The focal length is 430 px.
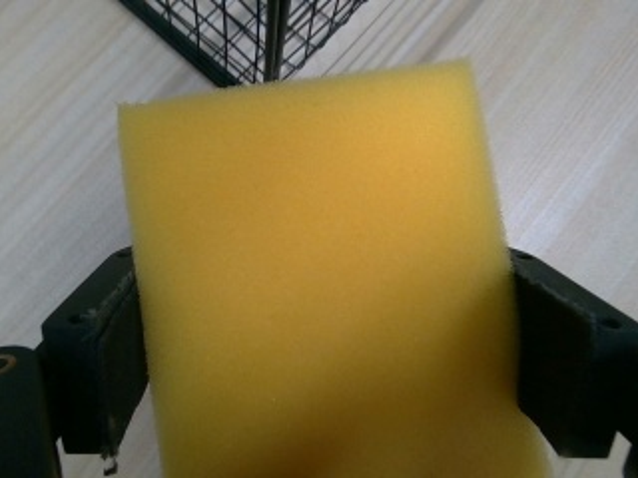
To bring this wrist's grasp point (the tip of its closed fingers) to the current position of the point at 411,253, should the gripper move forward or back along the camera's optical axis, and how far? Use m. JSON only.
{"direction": "back", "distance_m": 0.036}

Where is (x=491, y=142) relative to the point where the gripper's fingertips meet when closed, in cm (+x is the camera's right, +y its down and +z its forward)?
(6.8, -4.6, 6.3)

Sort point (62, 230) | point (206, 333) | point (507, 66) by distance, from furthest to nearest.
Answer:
1. point (507, 66)
2. point (62, 230)
3. point (206, 333)

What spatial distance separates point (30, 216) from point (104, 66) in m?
0.06

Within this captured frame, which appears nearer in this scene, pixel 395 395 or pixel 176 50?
pixel 395 395

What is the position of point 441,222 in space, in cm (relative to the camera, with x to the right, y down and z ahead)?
(2.1, -0.3, 7.9)

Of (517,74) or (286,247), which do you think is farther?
(517,74)

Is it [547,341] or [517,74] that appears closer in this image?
[547,341]

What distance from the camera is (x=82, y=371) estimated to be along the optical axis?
62 millimetres

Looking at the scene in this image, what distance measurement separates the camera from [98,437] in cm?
6.4

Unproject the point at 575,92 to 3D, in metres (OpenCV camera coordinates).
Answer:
(0.103, -0.059, 0.184)

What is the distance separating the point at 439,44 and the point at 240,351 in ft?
0.51

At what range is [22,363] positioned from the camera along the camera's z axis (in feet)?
0.20

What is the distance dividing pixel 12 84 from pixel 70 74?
0.02 metres

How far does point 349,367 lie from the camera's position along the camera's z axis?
0.249 ft

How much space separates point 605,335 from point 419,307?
0.03m

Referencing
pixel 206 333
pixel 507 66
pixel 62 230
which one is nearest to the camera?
pixel 206 333

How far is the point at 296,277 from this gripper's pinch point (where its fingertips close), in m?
0.04

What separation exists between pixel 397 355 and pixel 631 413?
0.04 metres

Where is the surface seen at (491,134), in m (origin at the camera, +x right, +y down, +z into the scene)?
(0.068, -0.041, 0.177)

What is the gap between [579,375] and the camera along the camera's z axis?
71mm

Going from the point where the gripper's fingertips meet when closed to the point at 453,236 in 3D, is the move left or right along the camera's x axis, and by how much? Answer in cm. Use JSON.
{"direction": "right", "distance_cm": 2.5}

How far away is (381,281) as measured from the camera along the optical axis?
7.7cm

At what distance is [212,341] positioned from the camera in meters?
0.07

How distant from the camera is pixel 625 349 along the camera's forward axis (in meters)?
0.07

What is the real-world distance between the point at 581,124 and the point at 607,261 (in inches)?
2.19

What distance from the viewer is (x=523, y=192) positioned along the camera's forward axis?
0.18 meters
